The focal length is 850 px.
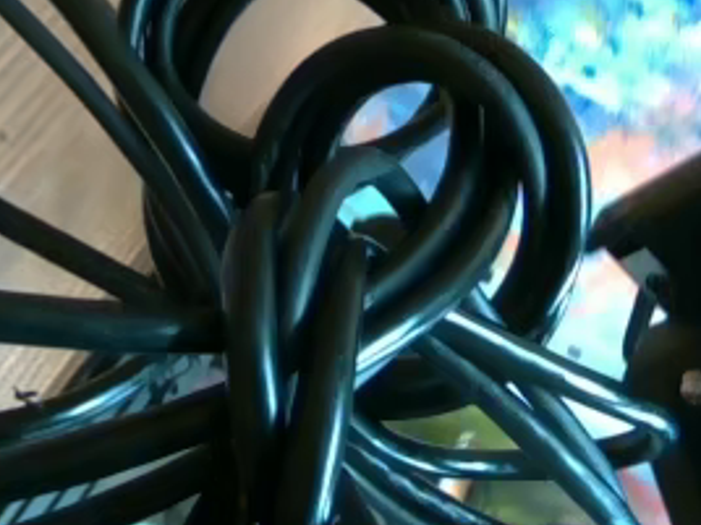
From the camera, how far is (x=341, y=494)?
0.09 m

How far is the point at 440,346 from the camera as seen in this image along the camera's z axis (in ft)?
0.35

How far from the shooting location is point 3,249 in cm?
38.5

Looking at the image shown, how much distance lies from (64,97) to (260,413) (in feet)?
1.17

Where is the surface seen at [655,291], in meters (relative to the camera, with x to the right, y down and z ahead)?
(0.073, 0.007, 0.211)

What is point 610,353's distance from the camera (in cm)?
48.3

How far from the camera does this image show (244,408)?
7.7cm

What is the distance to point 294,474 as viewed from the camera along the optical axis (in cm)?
7.7

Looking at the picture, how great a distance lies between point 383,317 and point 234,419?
24 millimetres

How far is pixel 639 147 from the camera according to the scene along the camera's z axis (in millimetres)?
1046

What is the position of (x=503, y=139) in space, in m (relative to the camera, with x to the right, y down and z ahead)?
(0.019, -0.016, 0.109)

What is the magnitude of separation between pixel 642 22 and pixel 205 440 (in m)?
0.94

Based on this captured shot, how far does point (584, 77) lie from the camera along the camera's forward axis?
1004 mm

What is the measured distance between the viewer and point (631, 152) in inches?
41.66

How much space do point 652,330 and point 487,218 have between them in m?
0.12

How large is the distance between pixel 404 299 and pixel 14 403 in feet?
1.23

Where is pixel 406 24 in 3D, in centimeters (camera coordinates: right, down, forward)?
(0.7, -3.2, 11.2)
